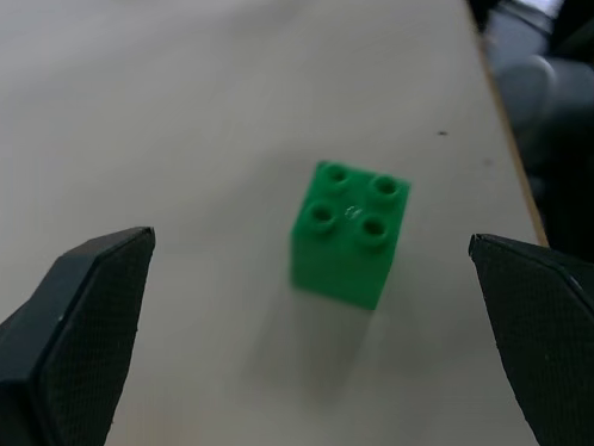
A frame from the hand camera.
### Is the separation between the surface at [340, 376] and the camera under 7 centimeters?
no

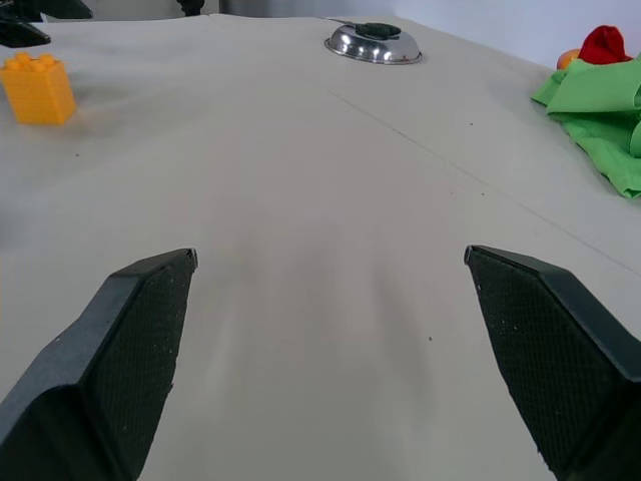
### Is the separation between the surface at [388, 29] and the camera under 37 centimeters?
no

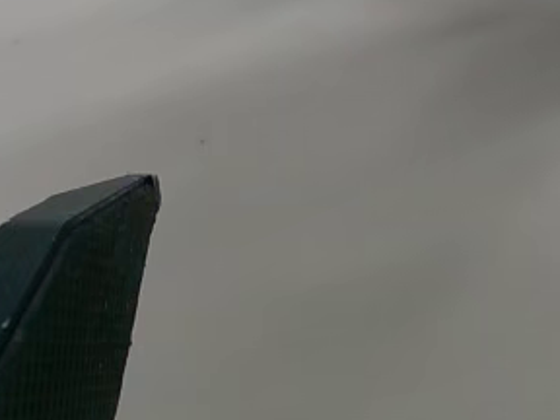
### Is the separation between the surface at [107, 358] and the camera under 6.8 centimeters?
no

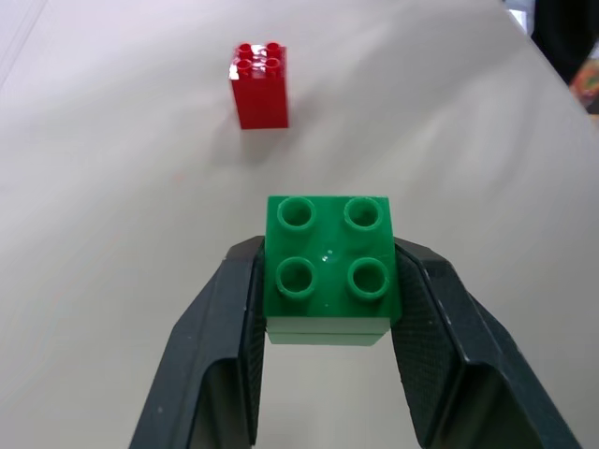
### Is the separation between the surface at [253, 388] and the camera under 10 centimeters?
yes

